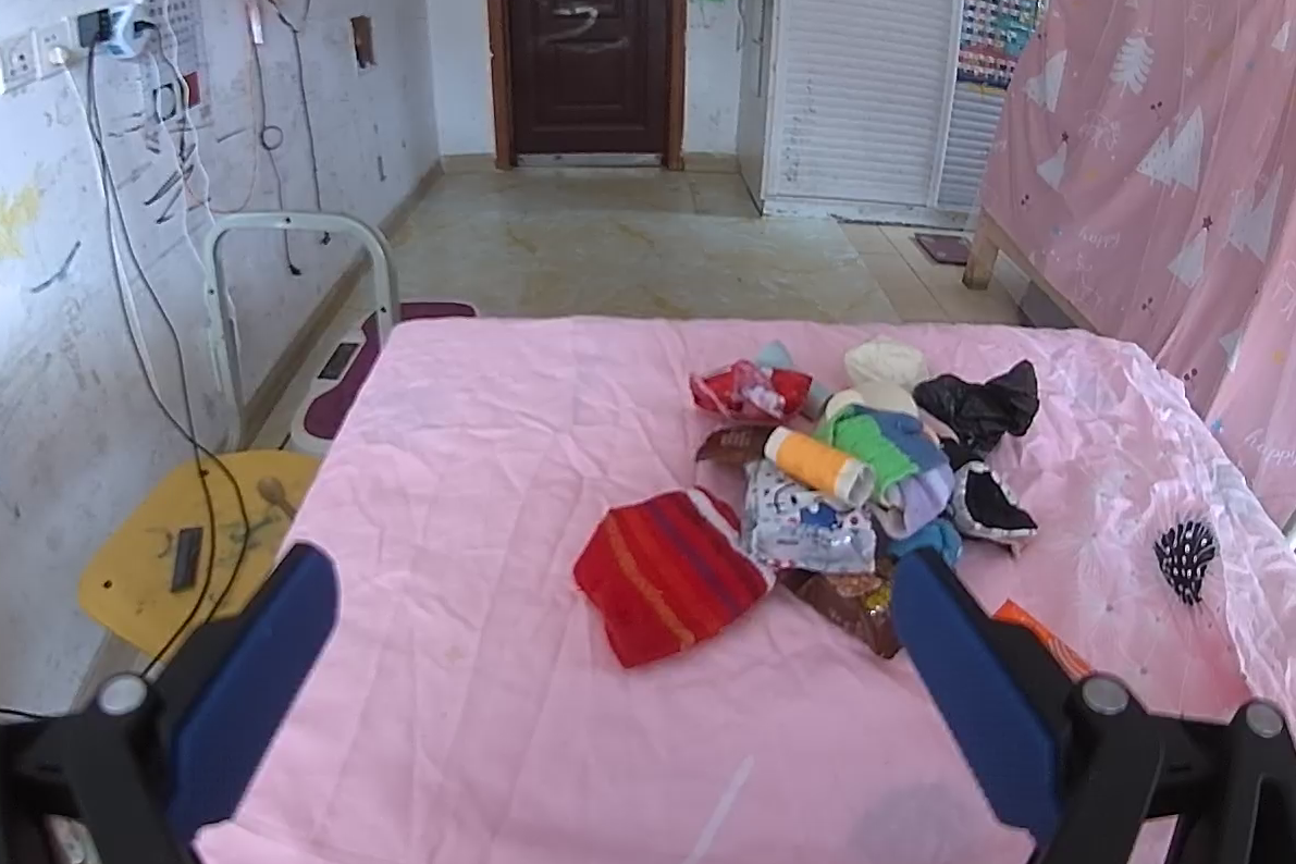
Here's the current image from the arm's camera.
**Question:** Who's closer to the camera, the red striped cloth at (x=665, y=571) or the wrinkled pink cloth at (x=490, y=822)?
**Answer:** the wrinkled pink cloth

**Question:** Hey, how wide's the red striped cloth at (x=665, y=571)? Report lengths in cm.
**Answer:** 6.5cm

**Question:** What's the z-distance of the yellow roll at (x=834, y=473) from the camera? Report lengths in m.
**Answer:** 0.248m

